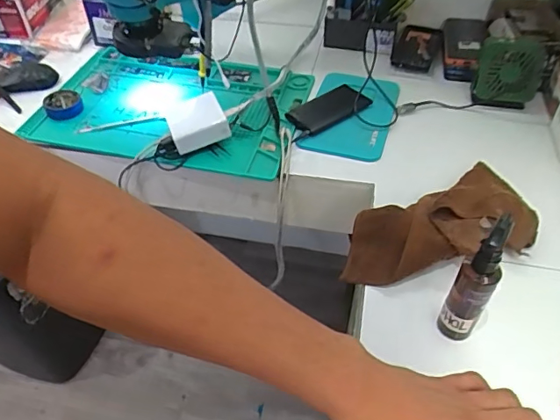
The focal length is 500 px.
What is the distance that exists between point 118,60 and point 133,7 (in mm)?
257

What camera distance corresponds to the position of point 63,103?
83.3cm

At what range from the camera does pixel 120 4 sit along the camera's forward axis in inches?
26.82

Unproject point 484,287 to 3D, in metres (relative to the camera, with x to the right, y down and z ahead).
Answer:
(0.197, 0.075, 0.479)

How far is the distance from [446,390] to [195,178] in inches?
20.43

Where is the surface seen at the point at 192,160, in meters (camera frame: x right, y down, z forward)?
(-0.131, -0.074, 0.748)

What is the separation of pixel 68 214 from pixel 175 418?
1.114 metres

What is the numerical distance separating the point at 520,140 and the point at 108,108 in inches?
26.56

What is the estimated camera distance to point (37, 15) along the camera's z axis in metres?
1.004

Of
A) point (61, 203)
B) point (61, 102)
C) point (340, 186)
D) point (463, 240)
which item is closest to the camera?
point (61, 203)

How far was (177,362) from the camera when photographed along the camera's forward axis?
1340mm

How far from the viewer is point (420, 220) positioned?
607mm

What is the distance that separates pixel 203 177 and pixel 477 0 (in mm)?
615

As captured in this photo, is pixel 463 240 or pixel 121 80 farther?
pixel 121 80

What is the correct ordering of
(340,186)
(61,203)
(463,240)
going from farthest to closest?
1. (340,186)
2. (463,240)
3. (61,203)

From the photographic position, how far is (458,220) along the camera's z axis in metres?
0.599

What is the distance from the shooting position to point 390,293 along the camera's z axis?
1.991ft

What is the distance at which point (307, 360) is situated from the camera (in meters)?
0.325

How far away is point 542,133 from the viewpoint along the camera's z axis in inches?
30.75

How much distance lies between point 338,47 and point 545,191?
46.6cm

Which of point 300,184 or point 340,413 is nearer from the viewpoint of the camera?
point 340,413

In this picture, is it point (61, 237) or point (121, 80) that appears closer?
point (61, 237)

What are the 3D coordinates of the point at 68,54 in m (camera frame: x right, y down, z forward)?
(-0.403, -0.295, 0.949)
